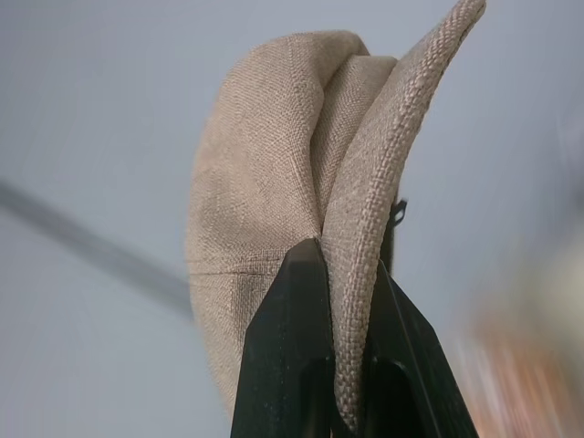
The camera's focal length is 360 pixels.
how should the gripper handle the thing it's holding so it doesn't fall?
keep the jaws closed firmly on it while moving, since it's soft and floppy and could slip out.

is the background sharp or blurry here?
the background is very blurry, while the thing up close is in focus.

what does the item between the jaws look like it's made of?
it looks like a woven fabric.

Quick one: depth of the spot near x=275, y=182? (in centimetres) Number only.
11.1

